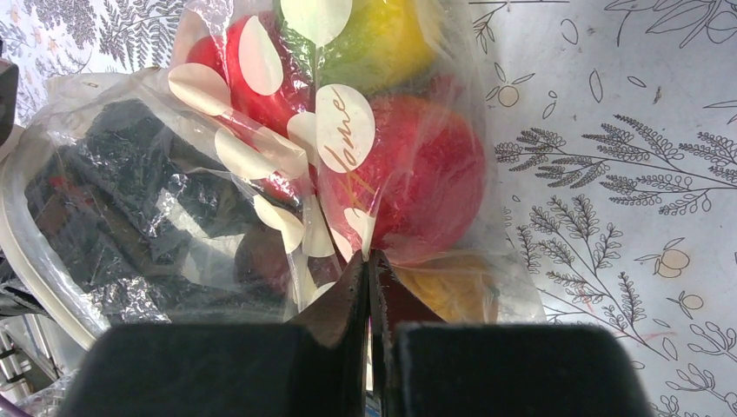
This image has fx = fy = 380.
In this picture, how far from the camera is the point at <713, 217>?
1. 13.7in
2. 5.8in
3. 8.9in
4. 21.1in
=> 2
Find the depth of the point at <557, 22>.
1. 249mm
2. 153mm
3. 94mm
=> 2
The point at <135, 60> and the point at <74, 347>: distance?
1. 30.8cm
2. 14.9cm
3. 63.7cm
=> 3
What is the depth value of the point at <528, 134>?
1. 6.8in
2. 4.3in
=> 1
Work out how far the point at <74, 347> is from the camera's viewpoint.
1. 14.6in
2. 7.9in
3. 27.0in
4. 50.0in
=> 3
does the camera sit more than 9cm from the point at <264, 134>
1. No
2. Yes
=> 2
